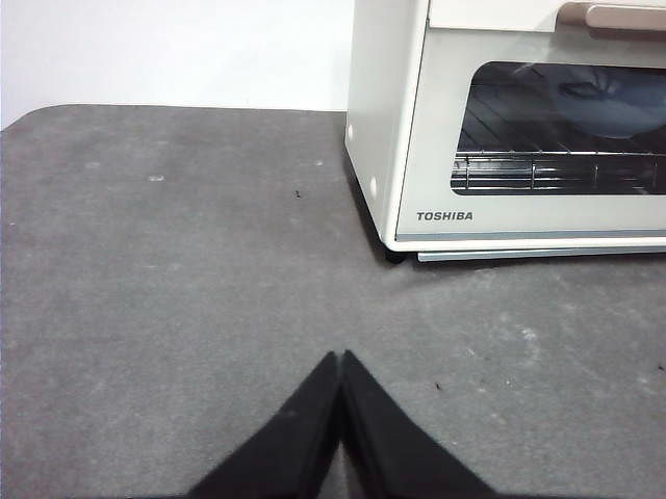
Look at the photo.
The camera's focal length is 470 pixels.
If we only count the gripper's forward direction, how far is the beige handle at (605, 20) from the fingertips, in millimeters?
165mm more.
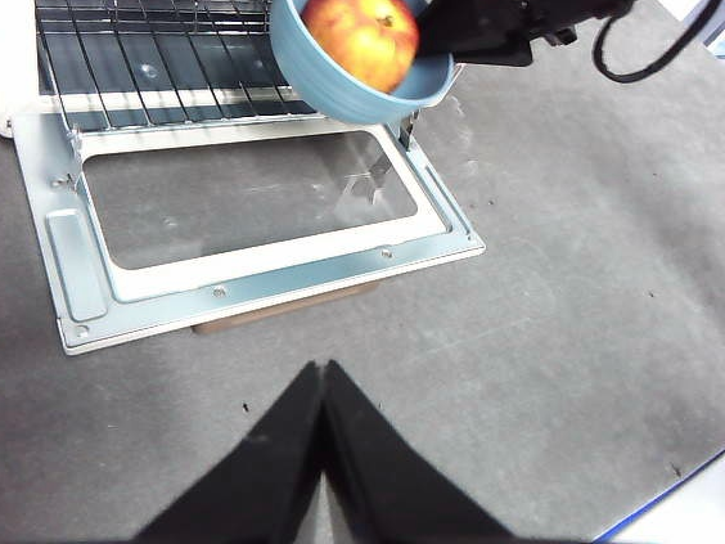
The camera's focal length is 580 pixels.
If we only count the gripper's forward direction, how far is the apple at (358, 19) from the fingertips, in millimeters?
269mm more.
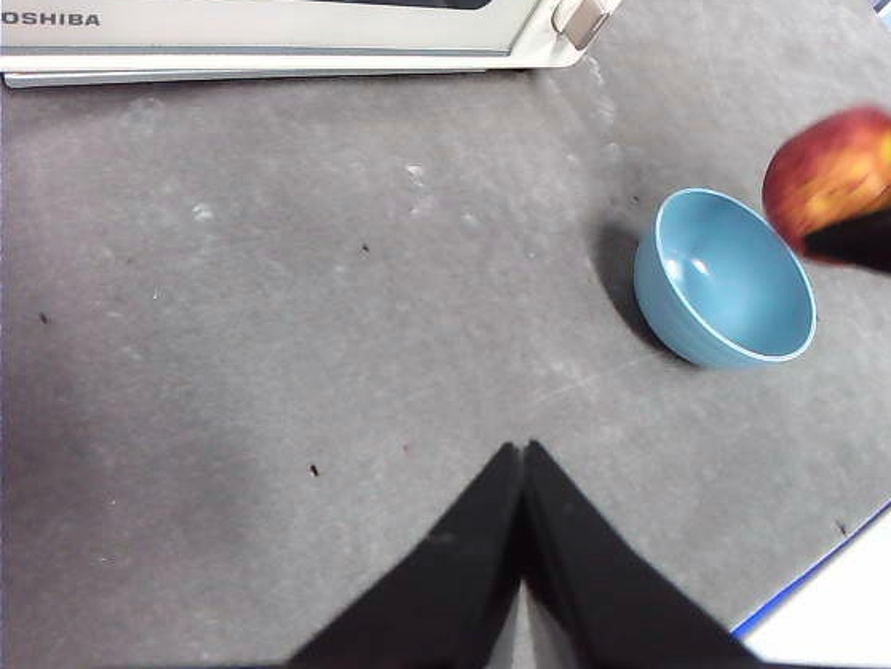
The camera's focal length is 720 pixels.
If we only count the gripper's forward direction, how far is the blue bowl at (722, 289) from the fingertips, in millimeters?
359mm more.
